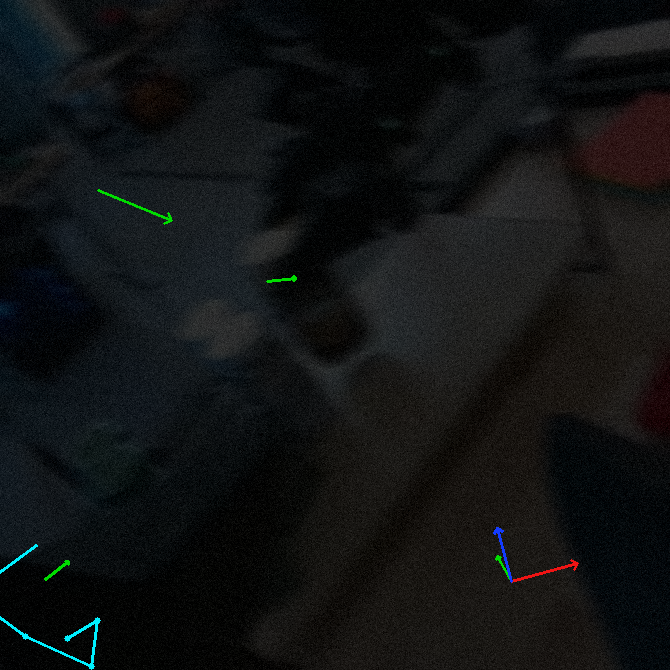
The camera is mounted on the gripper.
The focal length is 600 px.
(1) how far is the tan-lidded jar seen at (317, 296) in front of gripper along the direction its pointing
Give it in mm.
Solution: Approx. 332 mm.
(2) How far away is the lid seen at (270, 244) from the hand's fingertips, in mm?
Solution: Approx. 345 mm.
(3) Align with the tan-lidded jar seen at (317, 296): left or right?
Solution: Left.
